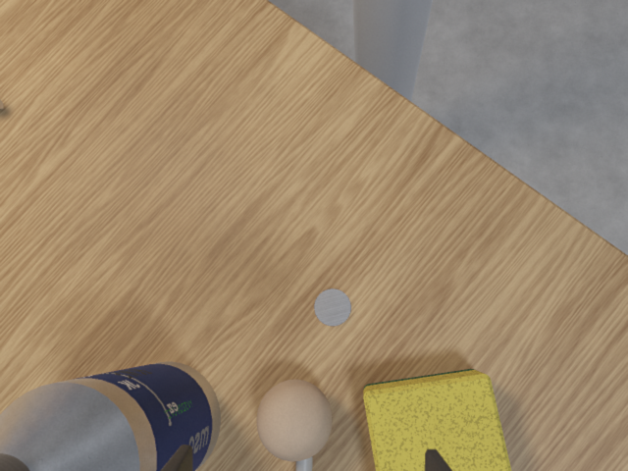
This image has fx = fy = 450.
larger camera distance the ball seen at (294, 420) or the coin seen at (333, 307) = The coin.
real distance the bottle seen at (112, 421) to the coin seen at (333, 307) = 13.1 cm.
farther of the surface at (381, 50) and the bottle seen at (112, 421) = The surface at (381, 50).
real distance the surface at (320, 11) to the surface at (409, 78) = 61.5 cm.
